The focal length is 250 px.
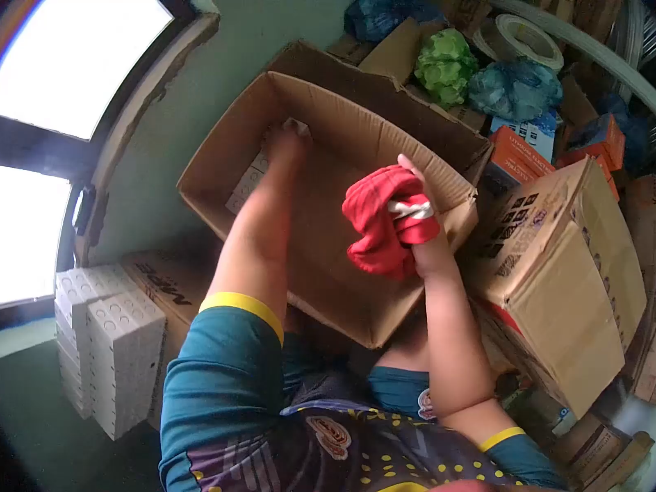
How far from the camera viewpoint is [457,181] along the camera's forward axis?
36.5 centimetres

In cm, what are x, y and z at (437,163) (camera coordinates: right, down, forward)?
(17.8, -13.7, 37.0)

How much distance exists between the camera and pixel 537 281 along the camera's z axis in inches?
9.43

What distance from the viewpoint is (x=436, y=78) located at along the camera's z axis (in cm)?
60.2

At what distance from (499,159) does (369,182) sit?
461mm

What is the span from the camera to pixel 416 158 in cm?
40.3

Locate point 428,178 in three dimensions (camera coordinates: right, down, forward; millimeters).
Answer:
(183, -126, 425)

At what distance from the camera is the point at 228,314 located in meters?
0.22

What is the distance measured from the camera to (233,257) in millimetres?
287

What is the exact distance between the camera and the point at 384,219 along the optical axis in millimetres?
276

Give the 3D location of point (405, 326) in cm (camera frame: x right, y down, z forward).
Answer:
(15.3, 16.2, 47.1)

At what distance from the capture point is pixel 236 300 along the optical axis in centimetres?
23.6

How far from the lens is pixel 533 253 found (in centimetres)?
25.9
